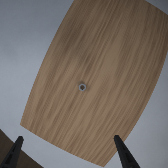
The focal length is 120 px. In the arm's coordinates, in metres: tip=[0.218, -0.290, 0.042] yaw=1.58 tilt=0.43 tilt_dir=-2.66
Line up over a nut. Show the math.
Nut: at (80, 88)
Where the gripper would land: (79, 111)
Gap right in the picture ≈ 0.001 m
Gap up in the picture ≈ 0.047 m
Picture right, in the arm's axes = (cos(yaw), sin(yaw)) = (cos(1.58), sin(1.58)) = (-0.009, 1.000)
Picture up, in the arm's axes = (-sin(yaw), cos(yaw)) = (-1.000, -0.009)
Move = gap right × picture right + gap up × picture up = 0.001 × (-0.009, 1.000) + 0.047 × (-1.000, -0.009) = (-0.047, 0.001) m
New position = tip + move = (0.218, -0.290) + (-0.047, 0.001) = (0.171, -0.289) m
Length of the move = √((-0.047)² + 0.001²) = 0.047 m
Lined up to begin with (within 0.02 m)? 0.047 ≥ 0.02, so no
